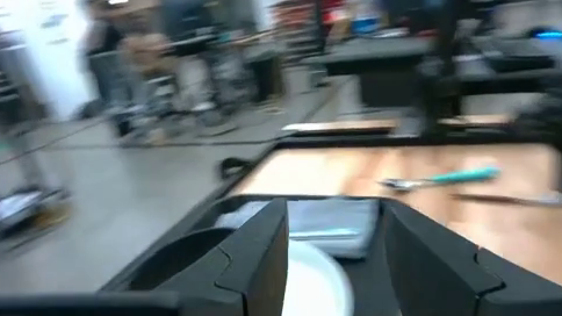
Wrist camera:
the surface at (244, 138) vs the surface at (453, 282), which is further away
a) the surface at (244, 138)
b) the surface at (453, 282)
a)

Which is closer: the surface at (492, 155), the surface at (359, 275)?
a) the surface at (492, 155)
b) the surface at (359, 275)
b)

Tell me how far into the scene the surface at (476, 65) sits, measured from the camera.
a) 197.1 cm
b) 377.5 cm
c) 53.7 cm
d) 102.9 cm
d)

Distance from camera to the surface at (295, 170): does it exceed 50 cm?
a) Yes
b) No
a)

Depth estimate for the surface at (22, 217), please.
a) 276.2 cm
b) 524.6 cm
a)

How much distance lies between the surface at (476, 65) and the surface at (22, 217), point to point?
a) 302.9 cm
b) 153.9 cm
c) 596.4 cm
d) 78.2 cm
a)

